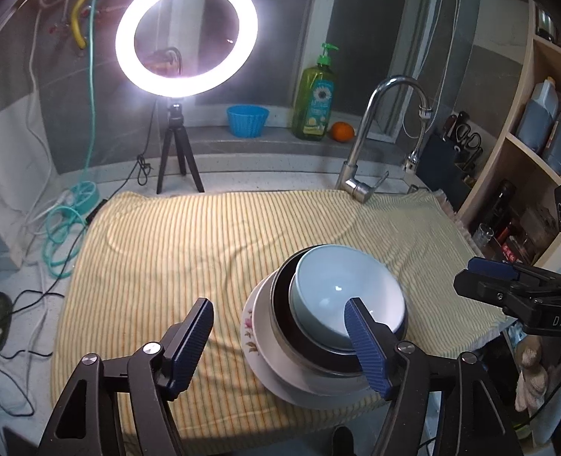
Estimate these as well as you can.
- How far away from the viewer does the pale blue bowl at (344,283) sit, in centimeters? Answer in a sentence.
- From where the picture was taken, the pale blue bowl at (344,283) is about 20 cm away.
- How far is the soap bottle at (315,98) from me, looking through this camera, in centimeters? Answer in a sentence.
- The soap bottle at (315,98) sits 53 cm from the camera.
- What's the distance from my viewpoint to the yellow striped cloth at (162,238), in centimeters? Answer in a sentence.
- From the viewpoint of this photo, the yellow striped cloth at (162,238) is 35 cm away.
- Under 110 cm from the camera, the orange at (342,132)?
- yes
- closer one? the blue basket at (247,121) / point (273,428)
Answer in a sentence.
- Between the blue basket at (247,121) and point (273,428), the lens is nearest to point (273,428).
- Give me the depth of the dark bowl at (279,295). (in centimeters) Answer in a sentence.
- The distance between the lens and the dark bowl at (279,295) is 20 cm.
